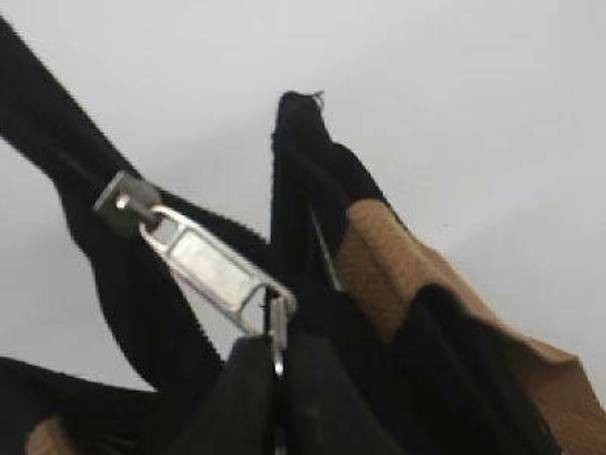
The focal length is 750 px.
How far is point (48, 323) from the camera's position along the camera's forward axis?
364 mm

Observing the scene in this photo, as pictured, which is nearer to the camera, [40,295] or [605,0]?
[40,295]

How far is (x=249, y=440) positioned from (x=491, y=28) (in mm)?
403

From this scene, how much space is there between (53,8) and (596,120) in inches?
13.34

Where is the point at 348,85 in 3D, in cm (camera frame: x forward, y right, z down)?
(43.2, 2.6, -8.1)

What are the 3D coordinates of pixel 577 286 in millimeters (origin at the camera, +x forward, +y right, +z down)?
(351, 127, 27)

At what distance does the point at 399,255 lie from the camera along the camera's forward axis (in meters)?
0.17

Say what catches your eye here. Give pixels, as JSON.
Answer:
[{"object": "zipper", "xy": [188, 252]}]

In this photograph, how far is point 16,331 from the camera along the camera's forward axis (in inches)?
14.32

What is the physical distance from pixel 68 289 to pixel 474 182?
212 mm

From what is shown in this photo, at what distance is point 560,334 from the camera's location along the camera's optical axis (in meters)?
0.34

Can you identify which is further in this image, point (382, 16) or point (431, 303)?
point (382, 16)

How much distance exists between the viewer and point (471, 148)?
15.75 inches

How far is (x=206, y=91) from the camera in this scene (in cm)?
44.0

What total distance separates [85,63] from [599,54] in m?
0.30

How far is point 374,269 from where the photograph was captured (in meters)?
0.18

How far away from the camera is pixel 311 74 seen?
0.44 metres
